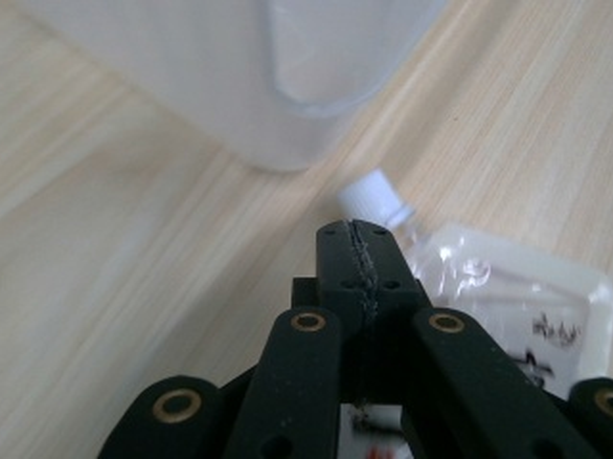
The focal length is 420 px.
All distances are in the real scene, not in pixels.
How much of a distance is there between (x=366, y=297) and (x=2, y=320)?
108 mm

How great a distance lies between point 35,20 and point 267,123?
98mm

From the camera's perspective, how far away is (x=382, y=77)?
162 millimetres

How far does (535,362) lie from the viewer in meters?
0.137

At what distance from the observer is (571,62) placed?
18.1 centimetres

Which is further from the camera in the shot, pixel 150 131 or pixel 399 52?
pixel 399 52

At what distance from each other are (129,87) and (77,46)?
0.022 m

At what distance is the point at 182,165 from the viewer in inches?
5.55

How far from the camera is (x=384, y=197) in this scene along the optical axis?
0.139 meters

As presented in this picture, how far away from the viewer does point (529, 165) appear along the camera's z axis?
0.530 feet

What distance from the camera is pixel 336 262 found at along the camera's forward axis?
0.286ft

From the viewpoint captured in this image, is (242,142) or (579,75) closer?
(242,142)

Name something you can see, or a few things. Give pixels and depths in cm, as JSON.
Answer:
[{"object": "pouch", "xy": [523, 308], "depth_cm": 14.4}]

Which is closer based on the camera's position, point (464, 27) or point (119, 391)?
point (119, 391)

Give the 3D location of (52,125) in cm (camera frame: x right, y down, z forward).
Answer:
(-8.4, -3.5, 13.8)

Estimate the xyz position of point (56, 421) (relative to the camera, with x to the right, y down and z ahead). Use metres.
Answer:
(-0.069, 0.053, 0.114)

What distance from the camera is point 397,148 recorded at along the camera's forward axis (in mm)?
155

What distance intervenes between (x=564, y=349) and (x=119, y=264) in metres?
0.150
